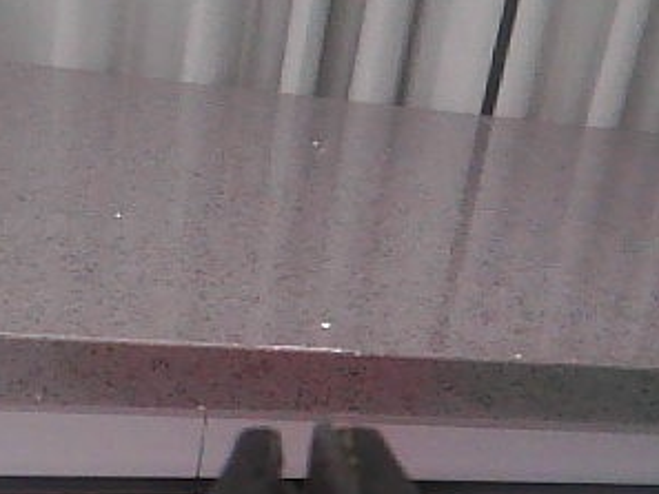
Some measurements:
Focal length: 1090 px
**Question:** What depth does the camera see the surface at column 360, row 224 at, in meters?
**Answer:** 0.816 m

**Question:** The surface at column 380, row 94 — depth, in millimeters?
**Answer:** 1273 mm

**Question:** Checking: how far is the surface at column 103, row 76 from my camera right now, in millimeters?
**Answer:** 1182 mm

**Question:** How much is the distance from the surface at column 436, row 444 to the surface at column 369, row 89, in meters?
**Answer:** 0.701 m

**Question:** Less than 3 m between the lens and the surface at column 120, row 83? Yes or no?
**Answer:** yes

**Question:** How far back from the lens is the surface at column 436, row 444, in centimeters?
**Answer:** 63.4 cm

